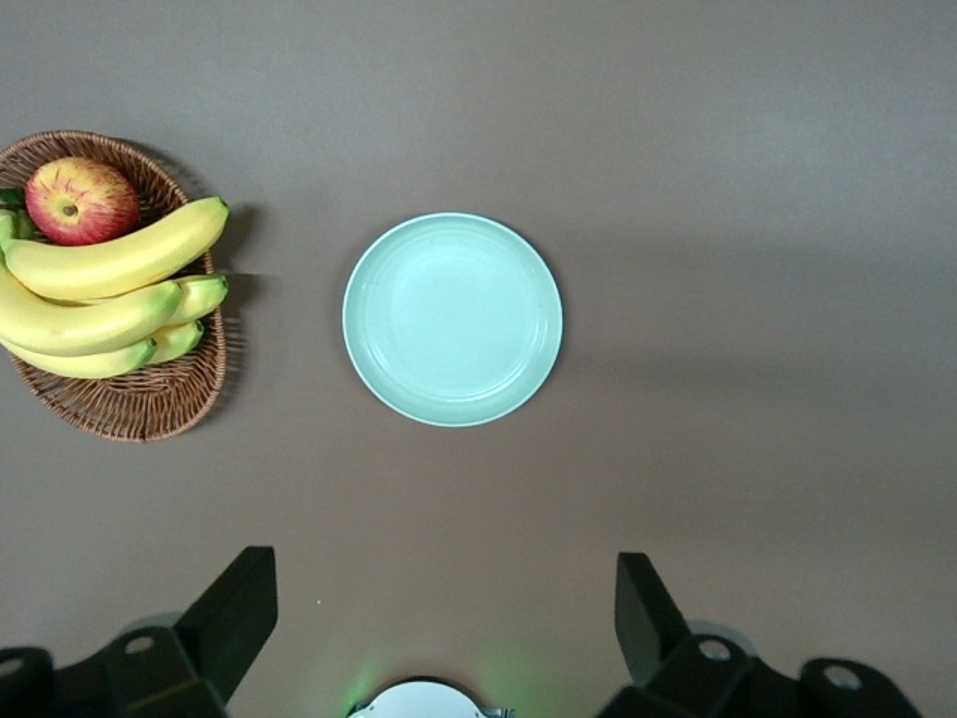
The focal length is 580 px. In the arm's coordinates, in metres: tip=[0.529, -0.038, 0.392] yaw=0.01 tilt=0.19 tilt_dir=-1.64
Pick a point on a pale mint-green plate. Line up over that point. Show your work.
Pale mint-green plate: at (453, 305)
Going straight down, the gripper lands at: (477, 317)
Error right in the picture ~ -0.022 m
Error up in the picture ~ 0.011 m
Picture right, in the arm's axes = (cos(yaw), sin(yaw)) = (cos(0.01), sin(0.01)) = (1.000, 0.010)
Picture up, in the arm's axes = (-sin(yaw), cos(yaw)) = (-0.010, 1.000)
Move = error right * picture right + error up * picture up = -0.022 * (1.000, 0.010) + 0.011 * (-0.010, 1.000) = (-0.022, 0.011) m
Target = tip + move = (0.529, -0.038) + (-0.022, 0.011) = (0.507, -0.027) m
Length of the move = sqrt((-0.022)**2 + 0.011**2) = 0.025 m
Already lined up (within 0.02 m)? 0.025 >= 0.02, so no
